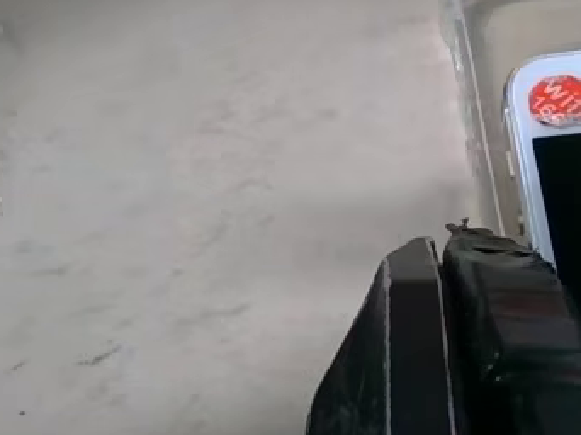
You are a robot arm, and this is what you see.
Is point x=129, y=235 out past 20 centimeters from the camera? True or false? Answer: False
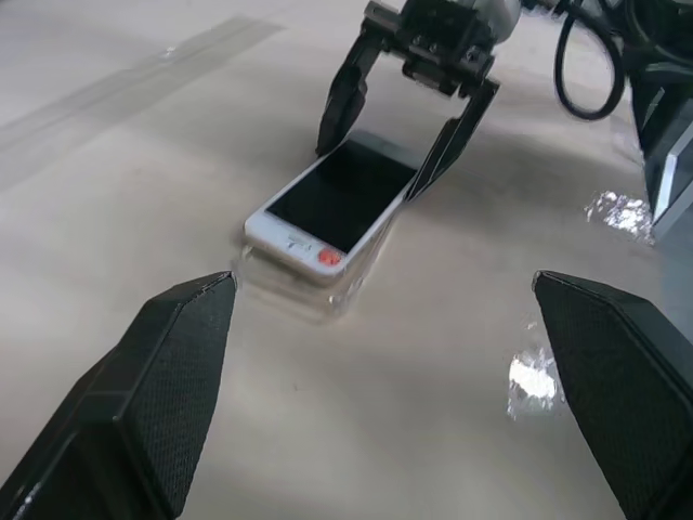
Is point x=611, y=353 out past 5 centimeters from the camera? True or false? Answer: True
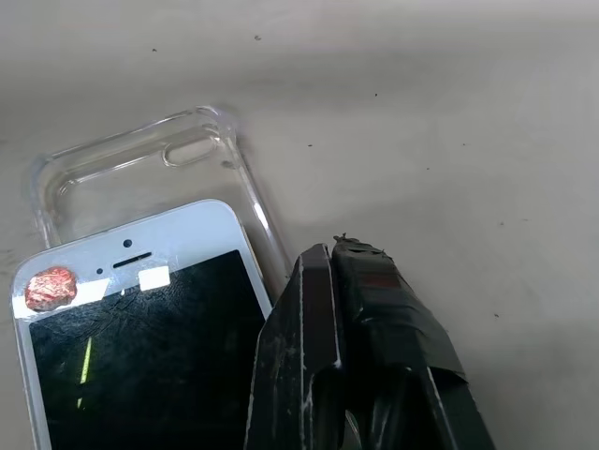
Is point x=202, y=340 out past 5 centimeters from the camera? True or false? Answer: True
